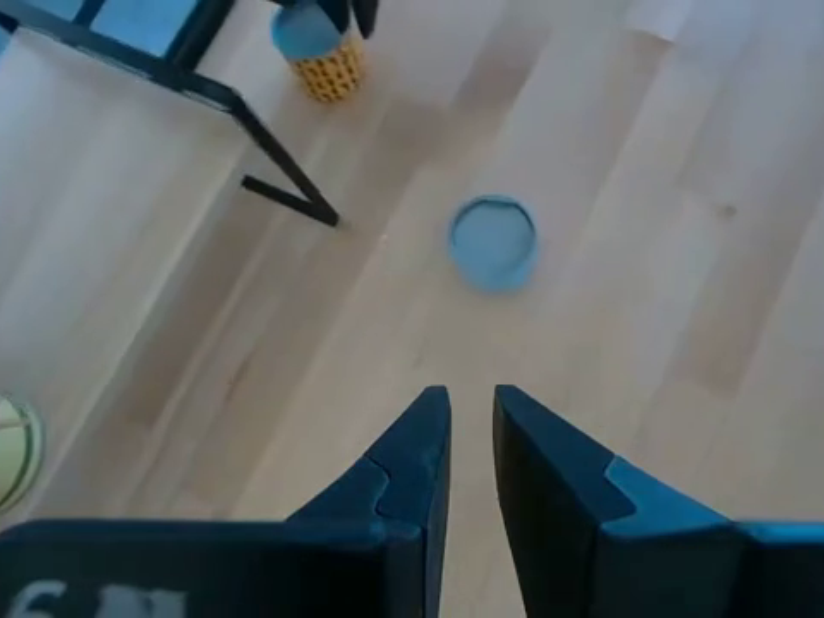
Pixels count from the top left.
How far do the fingertips need to slide left or right to match up with the blue cup? Tell me briefly. About 4.5 centimetres to the right, I think.
How far to go forward till I'm level with the blue cup? Tell me briefly. 30.2 centimetres from the fingertips.
